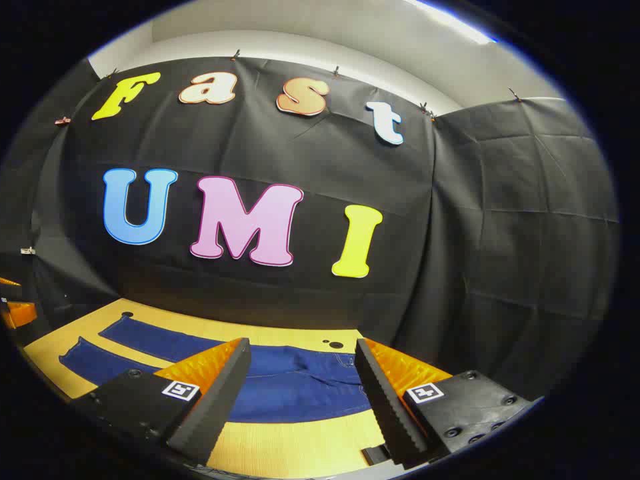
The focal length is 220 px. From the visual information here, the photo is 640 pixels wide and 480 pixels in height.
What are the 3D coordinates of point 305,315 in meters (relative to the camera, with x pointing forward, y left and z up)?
(0.769, 0.053, -0.328)

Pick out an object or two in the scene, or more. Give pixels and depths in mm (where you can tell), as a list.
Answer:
- table (273, 453)
- jeans (286, 383): 426 mm

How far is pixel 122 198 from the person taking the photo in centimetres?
51.7

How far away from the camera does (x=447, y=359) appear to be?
0.696 m

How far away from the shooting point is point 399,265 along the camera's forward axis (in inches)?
33.91

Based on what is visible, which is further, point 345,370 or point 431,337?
point 431,337

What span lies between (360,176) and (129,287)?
3.412 feet

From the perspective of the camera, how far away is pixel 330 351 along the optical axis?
65.0 centimetres

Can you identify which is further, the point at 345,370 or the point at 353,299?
the point at 353,299

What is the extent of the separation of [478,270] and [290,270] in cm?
76.9

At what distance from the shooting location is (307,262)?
0.735 meters

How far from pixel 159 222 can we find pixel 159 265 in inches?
6.83

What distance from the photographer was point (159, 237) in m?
0.585

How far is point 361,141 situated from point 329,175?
23.2cm

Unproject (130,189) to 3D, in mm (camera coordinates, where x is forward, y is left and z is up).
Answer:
(525, 679, 220)

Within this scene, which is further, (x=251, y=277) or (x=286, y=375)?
(x=251, y=277)

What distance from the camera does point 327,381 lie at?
1.490 ft

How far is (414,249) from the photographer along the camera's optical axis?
885 millimetres
